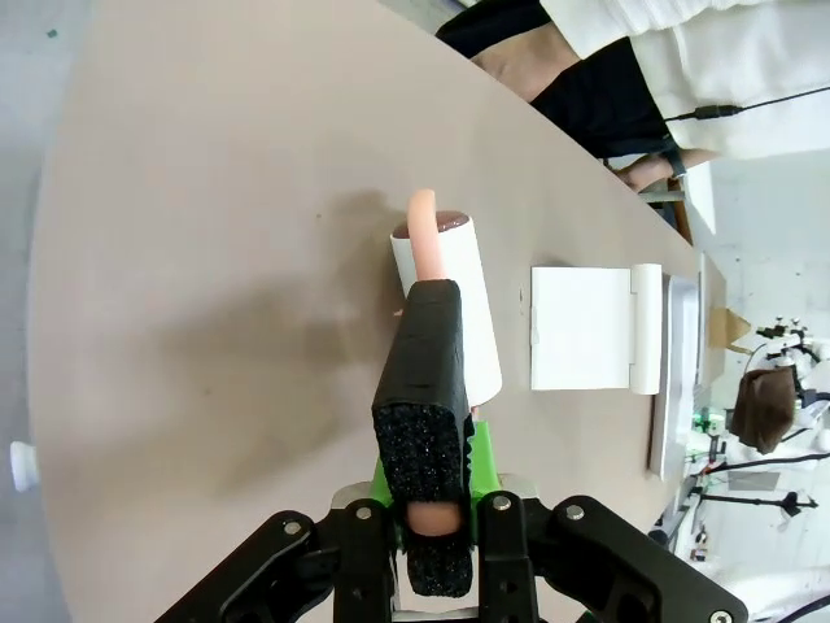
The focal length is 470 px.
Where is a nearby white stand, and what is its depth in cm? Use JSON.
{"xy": [585, 327], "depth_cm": 37.2}
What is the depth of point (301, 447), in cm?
21.6
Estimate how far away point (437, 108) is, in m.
0.281
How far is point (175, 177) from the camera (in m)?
0.164
